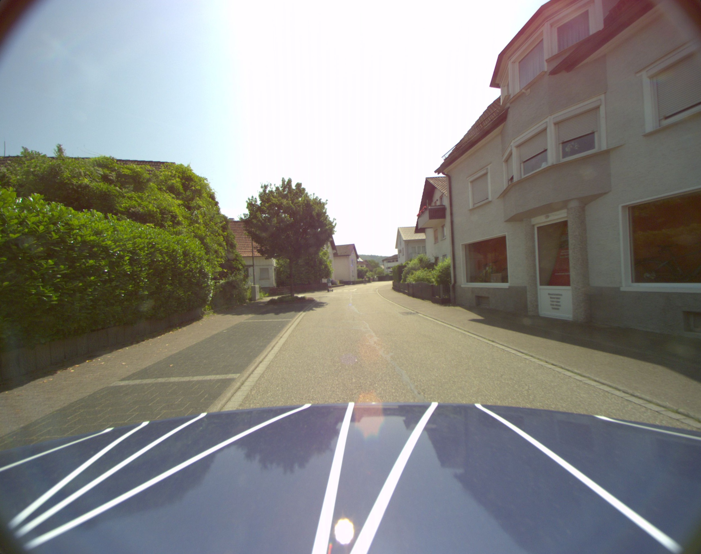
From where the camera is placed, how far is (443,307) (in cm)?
1198

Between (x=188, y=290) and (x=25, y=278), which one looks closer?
(x=25, y=278)

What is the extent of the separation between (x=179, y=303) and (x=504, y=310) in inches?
447

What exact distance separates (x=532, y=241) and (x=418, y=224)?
70.0 feet

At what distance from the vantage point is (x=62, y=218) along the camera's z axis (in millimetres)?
4311

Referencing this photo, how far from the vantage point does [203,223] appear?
12.2 meters

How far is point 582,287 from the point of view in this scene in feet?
20.2

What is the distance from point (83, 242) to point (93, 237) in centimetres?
45

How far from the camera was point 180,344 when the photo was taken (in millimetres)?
6654

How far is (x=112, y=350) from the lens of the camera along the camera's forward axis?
619 centimetres

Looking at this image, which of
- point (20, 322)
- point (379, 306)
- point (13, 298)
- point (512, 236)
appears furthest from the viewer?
point (379, 306)

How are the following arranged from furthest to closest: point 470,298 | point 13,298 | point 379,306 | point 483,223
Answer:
1. point 379,306
2. point 470,298
3. point 483,223
4. point 13,298

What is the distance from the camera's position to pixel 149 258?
656 centimetres

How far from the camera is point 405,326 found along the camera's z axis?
846 cm

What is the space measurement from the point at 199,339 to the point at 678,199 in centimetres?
1142

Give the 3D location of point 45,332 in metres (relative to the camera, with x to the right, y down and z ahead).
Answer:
(-5.27, 0.91, 4.23)

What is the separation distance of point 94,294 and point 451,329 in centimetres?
882

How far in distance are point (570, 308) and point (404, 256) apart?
35630 mm

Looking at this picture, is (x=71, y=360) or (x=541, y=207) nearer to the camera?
(x=71, y=360)

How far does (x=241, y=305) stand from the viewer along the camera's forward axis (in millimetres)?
15752

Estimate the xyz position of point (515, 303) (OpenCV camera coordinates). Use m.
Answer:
(5.57, 0.80, 8.38)

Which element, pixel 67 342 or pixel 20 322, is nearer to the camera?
pixel 20 322

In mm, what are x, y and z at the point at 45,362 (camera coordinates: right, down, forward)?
(-5768, 1549, 4630)
